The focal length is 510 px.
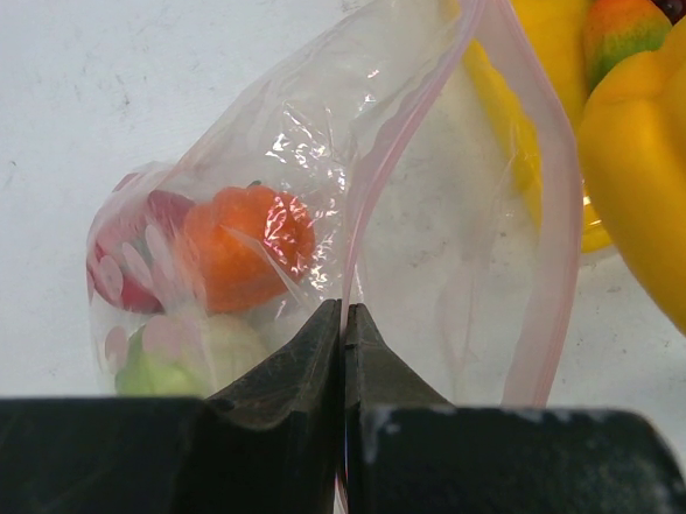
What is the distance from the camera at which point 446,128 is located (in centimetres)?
39.1

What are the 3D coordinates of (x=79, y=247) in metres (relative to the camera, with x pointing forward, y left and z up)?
(0.379, 0.194, 0.007)

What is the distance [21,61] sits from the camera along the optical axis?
1.327 ft

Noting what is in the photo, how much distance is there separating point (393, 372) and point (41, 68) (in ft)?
1.42

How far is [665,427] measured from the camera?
1.153ft

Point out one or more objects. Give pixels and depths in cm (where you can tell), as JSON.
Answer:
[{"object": "red tomato", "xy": [134, 250]}, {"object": "pink zipper", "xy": [554, 261]}, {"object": "orange pepper", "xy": [238, 250]}, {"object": "zip-top bag", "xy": [420, 226], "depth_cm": 37.9}]

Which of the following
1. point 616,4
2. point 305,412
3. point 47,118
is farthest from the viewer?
point 47,118

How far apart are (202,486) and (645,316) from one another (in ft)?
1.32

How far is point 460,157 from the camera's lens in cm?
38.7

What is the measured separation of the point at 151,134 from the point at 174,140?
19 millimetres

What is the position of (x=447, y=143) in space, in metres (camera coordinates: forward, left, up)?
(0.389, -0.081, 0.088)

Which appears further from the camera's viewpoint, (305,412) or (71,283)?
(71,283)

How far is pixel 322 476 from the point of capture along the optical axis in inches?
3.65

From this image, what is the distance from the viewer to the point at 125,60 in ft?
1.32

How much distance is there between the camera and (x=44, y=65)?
40.3 cm

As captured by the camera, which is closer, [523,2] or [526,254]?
[526,254]

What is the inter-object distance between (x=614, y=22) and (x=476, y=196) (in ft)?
0.51

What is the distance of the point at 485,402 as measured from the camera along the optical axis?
0.36 m
